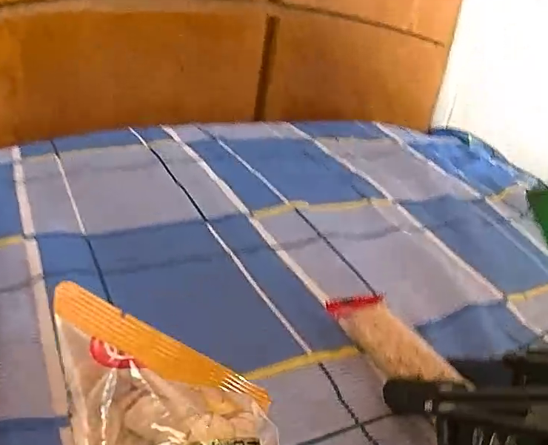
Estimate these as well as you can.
the spot at pixel (133, 430) depth: 4 inches
estimated 3D distance, the spot at pixel (76, 389) to the spot at pixel (433, 14): 32 inches
real distance the spot at pixel (266, 377) to the spot at pixel (133, 430): 6 inches
depth to the spot at pixel (266, 377): 9 inches
the spot at pixel (489, 87) distance from viewpoint: 29 inches
depth to the spot at pixel (52, 226): 12 inches
the spot at pixel (433, 14) camera depth: 28 inches
